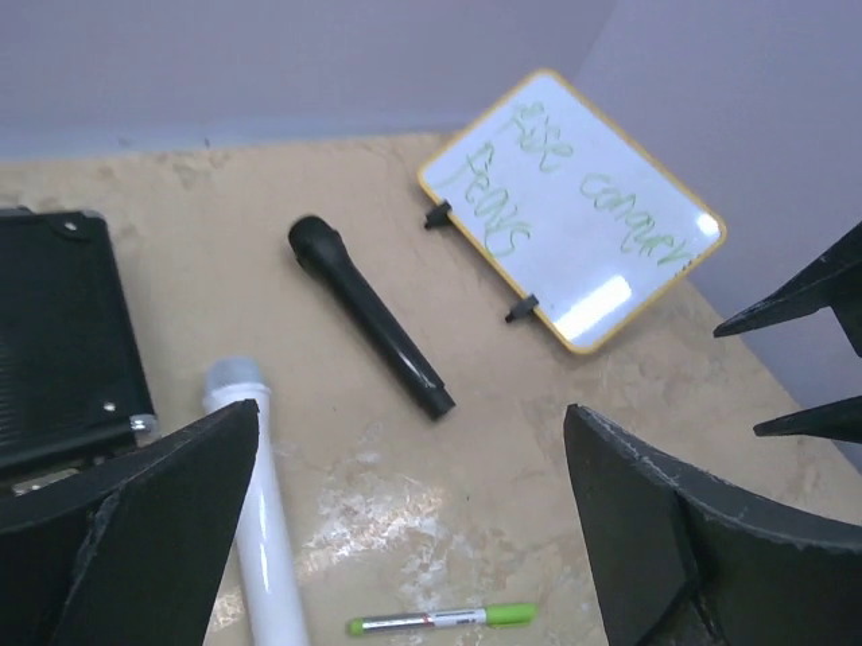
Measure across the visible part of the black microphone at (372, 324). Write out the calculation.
Real span: about 22.9 cm
Opposite edges: (298, 219), (438, 417)
Apparent span = sqrt((438 - 298)^2 + (417 - 219)^2) = 242 px
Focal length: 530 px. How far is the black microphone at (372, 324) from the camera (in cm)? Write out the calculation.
Distance from the camera = focal length * real span / apparent span = 530 * 22.9 / 242 = 50.2 cm
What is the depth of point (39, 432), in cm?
30.6
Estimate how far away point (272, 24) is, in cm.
53.7
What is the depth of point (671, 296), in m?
0.71
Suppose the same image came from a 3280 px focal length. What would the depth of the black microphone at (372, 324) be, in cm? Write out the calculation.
Distance from the camera = focal length * real span / apparent span = 3280 * 22.9 / 242 = 310.4 cm
